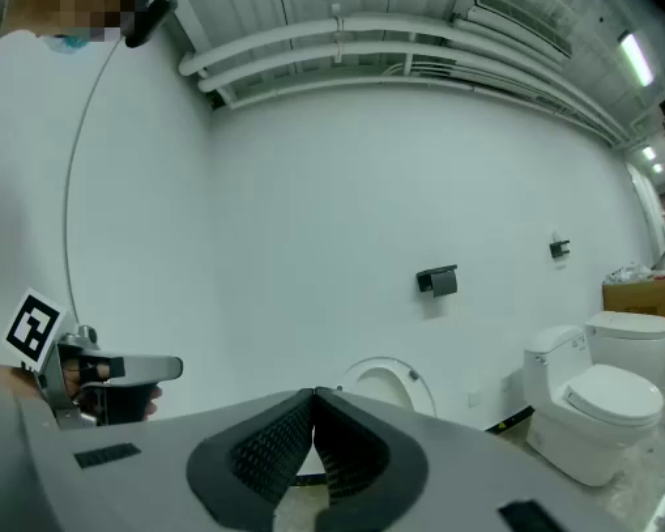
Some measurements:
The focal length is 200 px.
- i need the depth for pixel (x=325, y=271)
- 99.7 cm.
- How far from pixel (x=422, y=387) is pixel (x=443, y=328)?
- 45.6 cm.
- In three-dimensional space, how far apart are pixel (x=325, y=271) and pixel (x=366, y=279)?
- 20.8 cm.
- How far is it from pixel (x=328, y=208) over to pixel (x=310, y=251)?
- 25.9 cm.
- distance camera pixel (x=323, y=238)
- 102.8 cm.
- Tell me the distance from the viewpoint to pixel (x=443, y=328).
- 93.3 cm.
